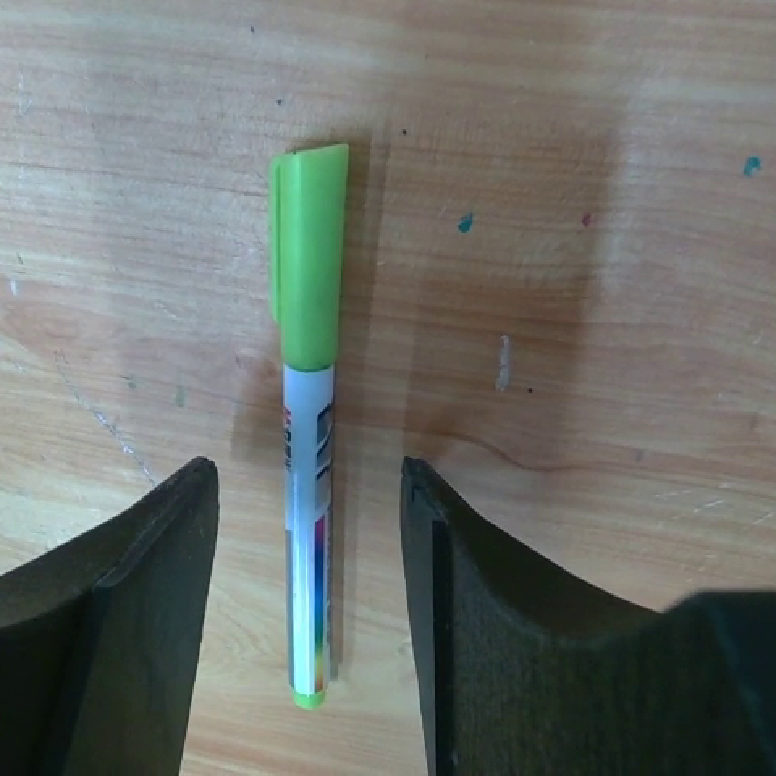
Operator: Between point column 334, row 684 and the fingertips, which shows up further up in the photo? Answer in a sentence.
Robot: In the photo, the fingertips appear further up.
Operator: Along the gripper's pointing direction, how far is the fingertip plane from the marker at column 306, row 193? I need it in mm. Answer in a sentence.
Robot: Counting only the direction the gripper points, the marker at column 306, row 193 is ahead of the jaw tips by 19mm.
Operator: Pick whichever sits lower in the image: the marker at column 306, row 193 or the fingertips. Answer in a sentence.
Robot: In the image, the fingertips appear lower than the marker at column 306, row 193.
